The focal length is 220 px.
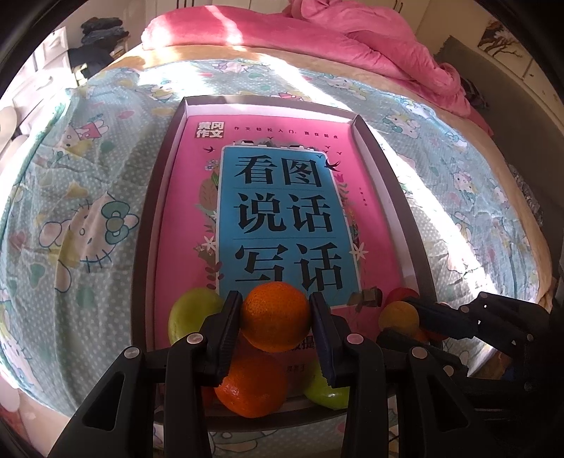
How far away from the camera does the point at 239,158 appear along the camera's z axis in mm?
203

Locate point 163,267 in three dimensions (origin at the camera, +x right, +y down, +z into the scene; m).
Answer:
(-0.085, 0.019, 0.144)

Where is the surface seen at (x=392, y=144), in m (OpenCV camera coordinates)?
(0.191, -0.161, 0.299)

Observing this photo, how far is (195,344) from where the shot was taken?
7.2 centimetres

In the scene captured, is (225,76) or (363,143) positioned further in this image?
(225,76)

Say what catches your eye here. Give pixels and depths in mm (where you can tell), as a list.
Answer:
- dark tray [394,197]: 198 mm
- Hello Kitty sheet [81,197]
- pink duvet [316,39]

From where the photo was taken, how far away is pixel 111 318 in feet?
0.39

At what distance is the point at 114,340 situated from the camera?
113 mm

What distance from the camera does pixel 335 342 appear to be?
0.251 feet

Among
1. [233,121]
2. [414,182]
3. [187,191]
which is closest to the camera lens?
[187,191]

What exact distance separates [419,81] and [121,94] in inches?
33.50

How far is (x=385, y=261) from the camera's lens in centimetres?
18.5

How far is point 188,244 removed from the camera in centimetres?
15.6

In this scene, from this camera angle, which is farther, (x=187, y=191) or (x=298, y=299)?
(x=187, y=191)

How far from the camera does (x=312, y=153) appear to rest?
0.23 meters

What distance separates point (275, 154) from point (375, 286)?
0.16 m

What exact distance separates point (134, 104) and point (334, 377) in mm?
357

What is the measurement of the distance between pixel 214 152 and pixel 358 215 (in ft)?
0.51
